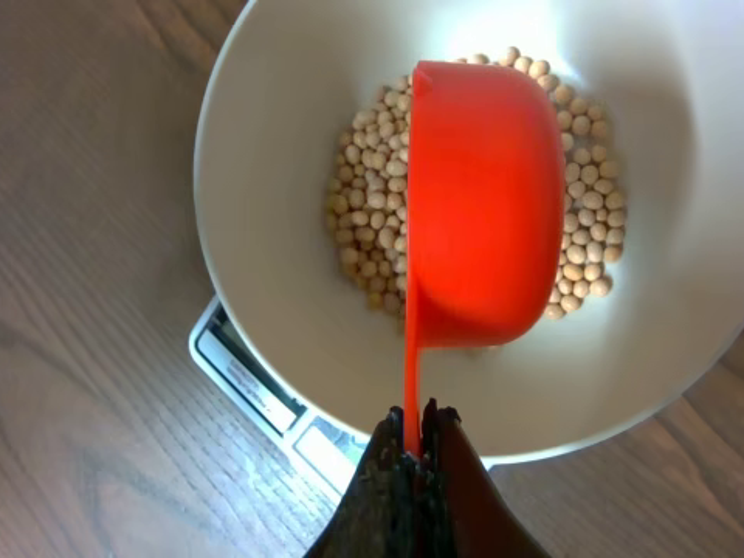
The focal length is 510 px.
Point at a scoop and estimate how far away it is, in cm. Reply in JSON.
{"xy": [485, 163], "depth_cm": 9.3}
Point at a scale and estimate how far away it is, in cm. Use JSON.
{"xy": [323, 450], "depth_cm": 24.3}
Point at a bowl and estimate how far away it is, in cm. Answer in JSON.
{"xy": [681, 61], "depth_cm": 14.6}
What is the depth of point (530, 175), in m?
0.094
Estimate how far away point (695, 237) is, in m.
0.153
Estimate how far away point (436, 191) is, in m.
0.092
